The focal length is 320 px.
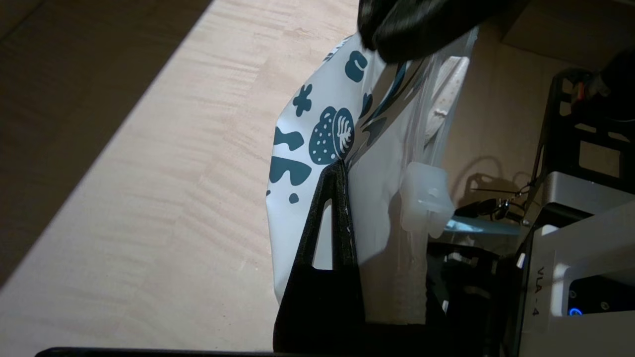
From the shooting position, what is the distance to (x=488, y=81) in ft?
4.07

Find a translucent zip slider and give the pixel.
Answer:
(425, 198)

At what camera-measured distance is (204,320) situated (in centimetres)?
20.6

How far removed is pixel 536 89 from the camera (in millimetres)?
1239

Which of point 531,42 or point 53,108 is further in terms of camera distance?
point 531,42

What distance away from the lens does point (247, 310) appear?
0.21 m

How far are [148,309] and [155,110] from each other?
15.7 cm

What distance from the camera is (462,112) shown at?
1.17m

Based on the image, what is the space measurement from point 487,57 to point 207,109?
4.447 feet

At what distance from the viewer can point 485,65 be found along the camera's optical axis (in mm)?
1270

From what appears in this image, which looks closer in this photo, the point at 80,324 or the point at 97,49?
the point at 80,324

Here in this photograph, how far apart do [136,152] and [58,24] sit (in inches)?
6.71

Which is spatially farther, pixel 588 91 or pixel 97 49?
pixel 588 91

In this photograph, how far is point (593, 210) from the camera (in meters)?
0.43

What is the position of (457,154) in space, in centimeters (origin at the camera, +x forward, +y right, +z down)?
(110.6, 48.1, -10.1)

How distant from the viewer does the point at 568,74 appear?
0.54 metres

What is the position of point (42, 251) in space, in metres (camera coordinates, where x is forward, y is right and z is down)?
(0.218, -0.186, 0.046)
